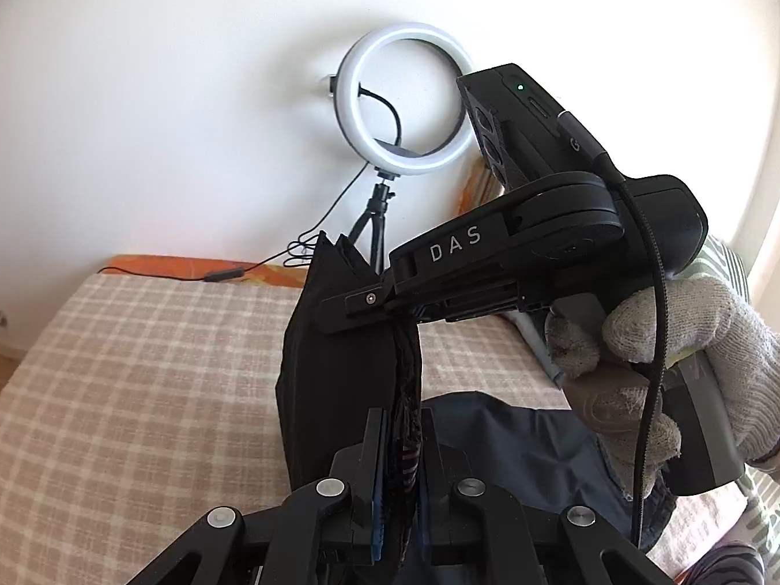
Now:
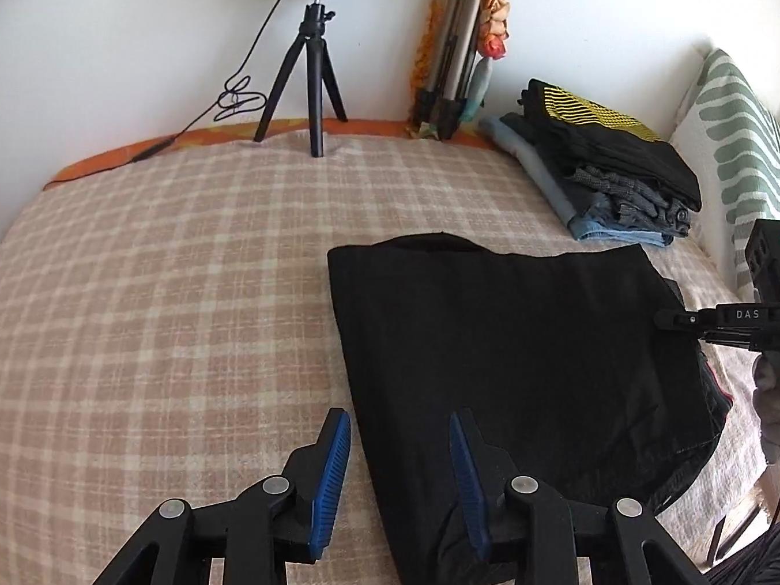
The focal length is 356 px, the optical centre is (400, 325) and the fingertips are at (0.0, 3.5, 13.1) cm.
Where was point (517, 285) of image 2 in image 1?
[524, 426]
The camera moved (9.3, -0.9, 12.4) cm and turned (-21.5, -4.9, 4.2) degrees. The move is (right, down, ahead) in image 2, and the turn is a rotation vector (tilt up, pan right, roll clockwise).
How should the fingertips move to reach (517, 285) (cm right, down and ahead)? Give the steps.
Same point in image 1: (524, 426)
Lens distortion: too large to triangulate
Depth by eye ≈ 28.0 cm
Right of the camera ≈ 9.7 cm
Down from the camera ≈ -3.3 cm
From the fingertips = (right, down, depth) - fingertips = (9.7, -3.3, 28.0) - (0.0, 3.5, 13.1) = (9.7, -6.8, 14.9) cm
Between the fingers? no
